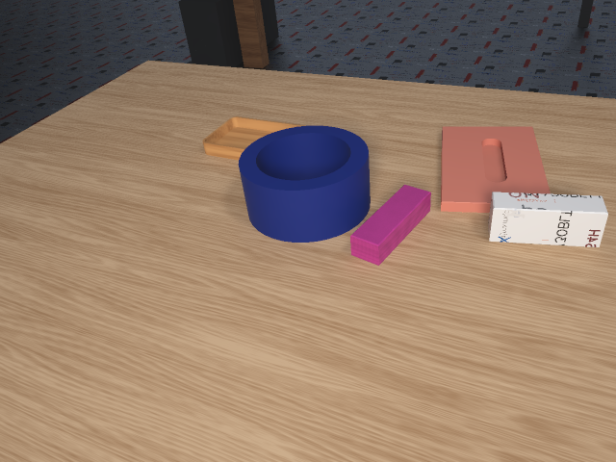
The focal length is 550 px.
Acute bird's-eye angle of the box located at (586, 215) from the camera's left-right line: 13°
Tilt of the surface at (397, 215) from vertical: 90°
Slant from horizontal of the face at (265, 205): 90°
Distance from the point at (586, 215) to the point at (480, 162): 12 cm
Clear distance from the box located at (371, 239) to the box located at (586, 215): 5 cm
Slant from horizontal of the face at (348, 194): 90°
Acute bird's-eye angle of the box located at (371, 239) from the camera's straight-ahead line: 41°
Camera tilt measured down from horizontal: 37°
